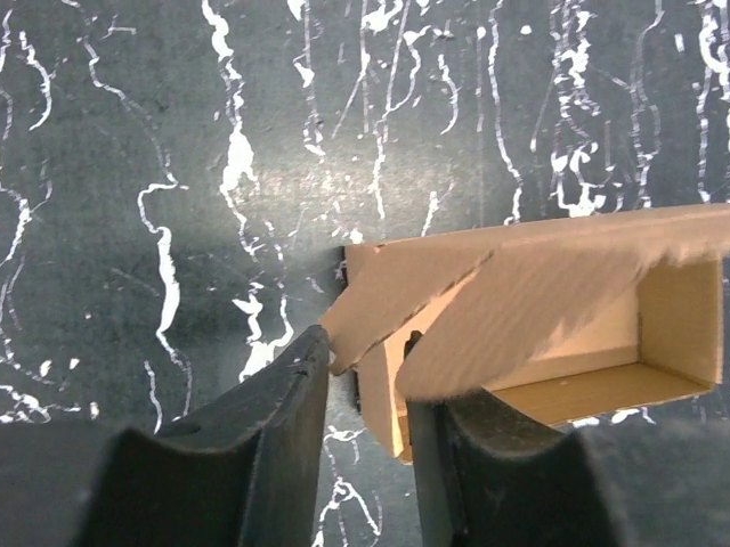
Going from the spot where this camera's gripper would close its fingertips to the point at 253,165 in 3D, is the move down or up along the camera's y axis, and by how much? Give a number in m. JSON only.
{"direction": "up", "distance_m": 0.070}

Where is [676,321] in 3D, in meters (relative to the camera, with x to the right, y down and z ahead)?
(0.166, 0.026, 0.258)

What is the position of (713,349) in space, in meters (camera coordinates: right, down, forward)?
(0.177, 0.039, 0.245)

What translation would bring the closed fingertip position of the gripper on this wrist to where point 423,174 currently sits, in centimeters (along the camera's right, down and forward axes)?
(3.1, -7.0, 10.8)

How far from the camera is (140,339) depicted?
0.756 ft

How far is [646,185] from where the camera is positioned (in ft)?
0.95

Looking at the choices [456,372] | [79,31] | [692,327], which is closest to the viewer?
[456,372]

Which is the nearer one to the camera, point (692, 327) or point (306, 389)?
point (306, 389)

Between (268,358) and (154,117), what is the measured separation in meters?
0.12

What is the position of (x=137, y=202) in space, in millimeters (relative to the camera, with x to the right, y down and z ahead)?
(-104, -32, 226)

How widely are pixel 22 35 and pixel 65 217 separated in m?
0.08

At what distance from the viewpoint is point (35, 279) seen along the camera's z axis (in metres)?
0.22

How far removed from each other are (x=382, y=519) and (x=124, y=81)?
0.829ft

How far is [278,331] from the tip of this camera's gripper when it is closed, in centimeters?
10.5

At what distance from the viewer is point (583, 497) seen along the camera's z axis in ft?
0.10

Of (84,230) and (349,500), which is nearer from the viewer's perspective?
(84,230)

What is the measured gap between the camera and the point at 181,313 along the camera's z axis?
234 mm

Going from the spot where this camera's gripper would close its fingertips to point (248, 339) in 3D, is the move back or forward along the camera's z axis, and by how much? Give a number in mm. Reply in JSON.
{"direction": "forward", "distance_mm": 93}

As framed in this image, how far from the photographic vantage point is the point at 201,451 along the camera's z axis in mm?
43

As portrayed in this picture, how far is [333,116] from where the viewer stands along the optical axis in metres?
0.24

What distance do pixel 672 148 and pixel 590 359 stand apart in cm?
13.8

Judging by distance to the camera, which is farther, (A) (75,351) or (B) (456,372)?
(A) (75,351)

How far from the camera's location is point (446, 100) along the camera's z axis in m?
0.26

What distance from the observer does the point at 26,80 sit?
212 mm

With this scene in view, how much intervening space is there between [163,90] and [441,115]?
13.5cm

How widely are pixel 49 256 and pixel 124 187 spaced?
4.5cm

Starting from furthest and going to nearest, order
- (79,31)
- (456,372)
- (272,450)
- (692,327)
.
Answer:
(692,327)
(79,31)
(456,372)
(272,450)
